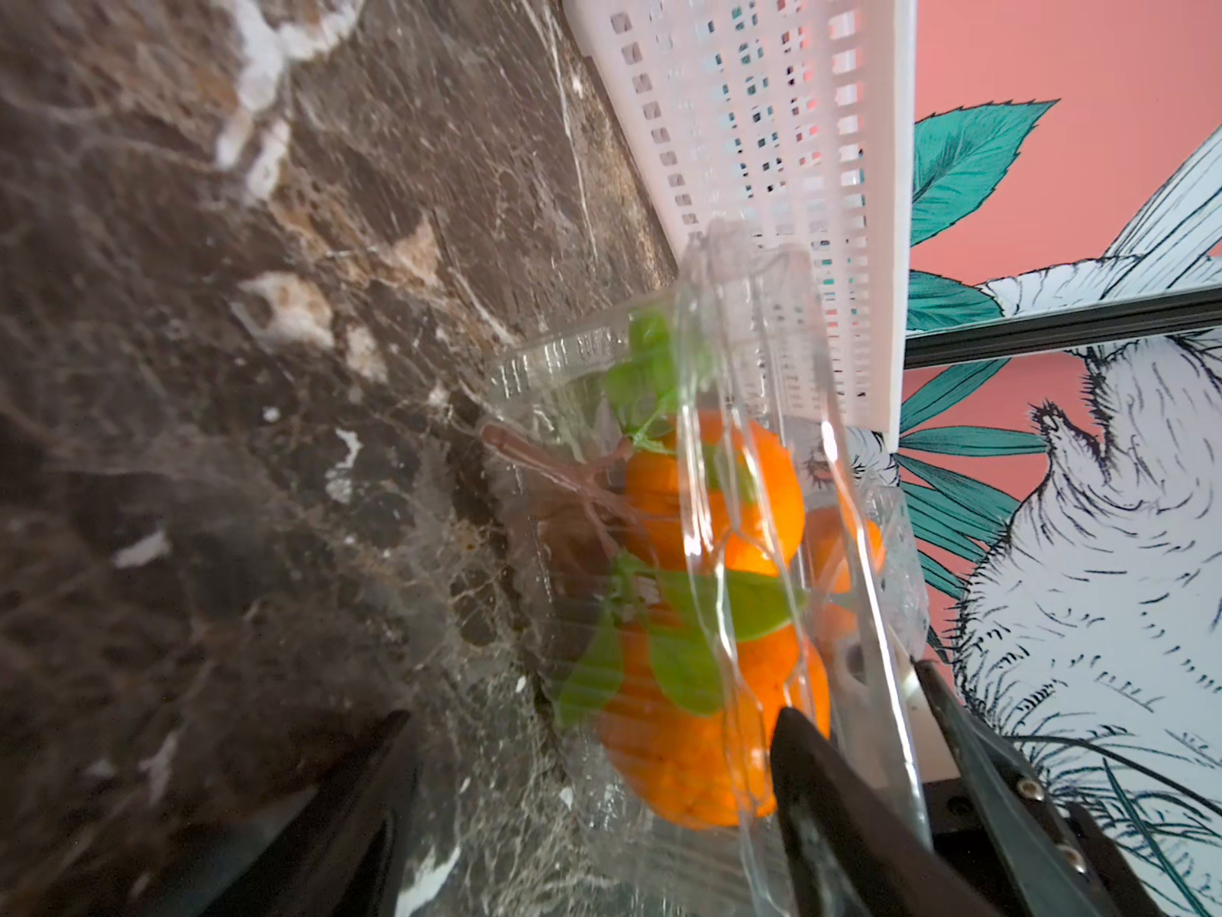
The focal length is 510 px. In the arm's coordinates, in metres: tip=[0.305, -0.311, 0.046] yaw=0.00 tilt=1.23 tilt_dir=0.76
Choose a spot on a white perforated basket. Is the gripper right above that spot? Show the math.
White perforated basket: pixel (761, 93)
Going straight down, the gripper lands at: (452, 716)
Offset right in the image ≈ 0.078 m
Offset up in the image ≈ 0.192 m
Image right, in the arm's axes = (cos(yaw), sin(yaw)) = (cos(0.00), sin(0.00)) = (1.000, 0.000)
Image up, in the arm's axes = (-sin(yaw), cos(yaw)) = (0.000, 1.000)
Move = offset right · image right + offset up · image up = 0.078 · (1.000, 0.000) + 0.192 · (0.000, 1.000) = (0.078, 0.192) m
New position = tip + move = (0.305, -0.311) + (0.078, 0.192) = (0.383, -0.119) m
Length of the move = √(0.078² + 0.192²) = 0.207 m
Lined up (within 0.02 m)? 0.207 ≥ 0.02, so no
